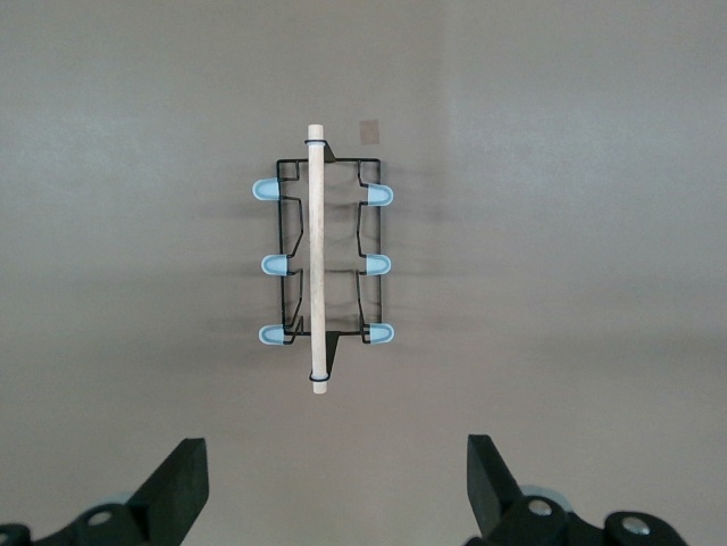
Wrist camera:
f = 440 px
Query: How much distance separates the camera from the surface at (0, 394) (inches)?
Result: 23.8 in
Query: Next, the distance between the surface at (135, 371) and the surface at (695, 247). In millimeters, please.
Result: 775 mm
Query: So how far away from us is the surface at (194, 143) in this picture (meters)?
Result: 0.556 m
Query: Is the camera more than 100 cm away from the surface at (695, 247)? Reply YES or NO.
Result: NO
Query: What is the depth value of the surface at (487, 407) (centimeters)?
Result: 61.4 cm
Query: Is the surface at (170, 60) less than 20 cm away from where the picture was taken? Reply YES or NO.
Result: NO
